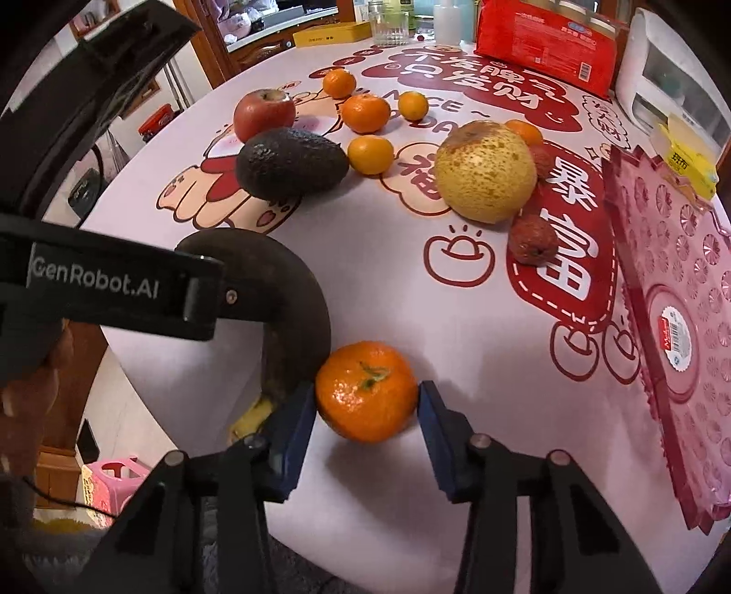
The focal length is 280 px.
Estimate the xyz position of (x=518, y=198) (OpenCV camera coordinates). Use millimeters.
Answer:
(87, -67, 132)

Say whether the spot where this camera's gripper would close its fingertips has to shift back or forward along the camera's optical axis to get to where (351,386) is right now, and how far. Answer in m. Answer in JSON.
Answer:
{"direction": "back", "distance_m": 0.026}

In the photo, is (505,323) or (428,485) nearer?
(428,485)

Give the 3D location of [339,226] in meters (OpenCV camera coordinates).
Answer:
(-0.018, -0.059, 0.179)

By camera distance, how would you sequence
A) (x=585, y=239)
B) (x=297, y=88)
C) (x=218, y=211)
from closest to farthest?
(x=585, y=239) < (x=218, y=211) < (x=297, y=88)

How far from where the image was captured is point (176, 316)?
6.3cm

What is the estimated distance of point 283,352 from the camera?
123mm

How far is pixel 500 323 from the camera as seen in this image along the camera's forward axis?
0.142m

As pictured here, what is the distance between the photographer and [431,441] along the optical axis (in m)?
0.093

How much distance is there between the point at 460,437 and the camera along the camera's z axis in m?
0.079

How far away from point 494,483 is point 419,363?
85 mm

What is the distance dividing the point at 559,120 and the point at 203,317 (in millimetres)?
403

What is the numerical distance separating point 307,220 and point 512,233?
13.6 centimetres

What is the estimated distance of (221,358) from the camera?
15.4 cm

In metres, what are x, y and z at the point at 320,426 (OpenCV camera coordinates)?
(-0.024, 0.057, 0.134)

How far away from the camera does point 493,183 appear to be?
127mm

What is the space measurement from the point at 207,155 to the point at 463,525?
407 millimetres

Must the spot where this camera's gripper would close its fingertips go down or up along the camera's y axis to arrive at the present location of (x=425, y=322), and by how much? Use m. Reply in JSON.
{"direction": "up", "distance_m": 0.032}

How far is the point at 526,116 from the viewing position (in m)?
0.222

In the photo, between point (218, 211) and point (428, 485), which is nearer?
point (428, 485)

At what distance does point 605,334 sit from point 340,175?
0.209 meters

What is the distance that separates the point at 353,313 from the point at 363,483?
91mm

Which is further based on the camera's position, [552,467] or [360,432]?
[360,432]

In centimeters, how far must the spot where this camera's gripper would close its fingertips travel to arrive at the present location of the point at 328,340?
3.2

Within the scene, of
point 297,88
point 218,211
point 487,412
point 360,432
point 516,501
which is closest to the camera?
point 516,501

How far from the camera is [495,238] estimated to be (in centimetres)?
16.3

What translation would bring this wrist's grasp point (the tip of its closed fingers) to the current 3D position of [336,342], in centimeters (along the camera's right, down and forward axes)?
(-1.7, -2.2, 2.0)
